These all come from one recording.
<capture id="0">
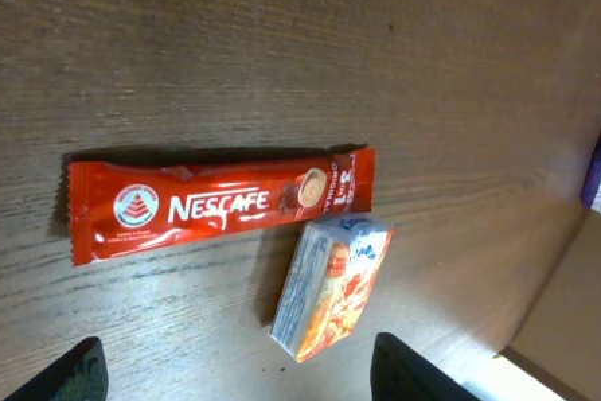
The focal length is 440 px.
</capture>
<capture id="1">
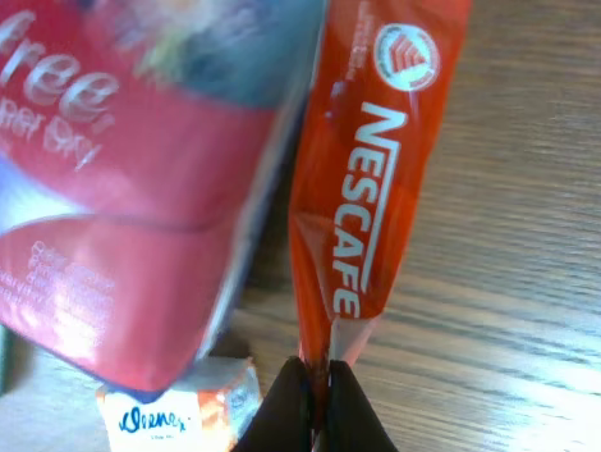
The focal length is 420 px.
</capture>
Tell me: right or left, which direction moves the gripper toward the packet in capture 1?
Right.

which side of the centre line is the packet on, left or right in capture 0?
Left.

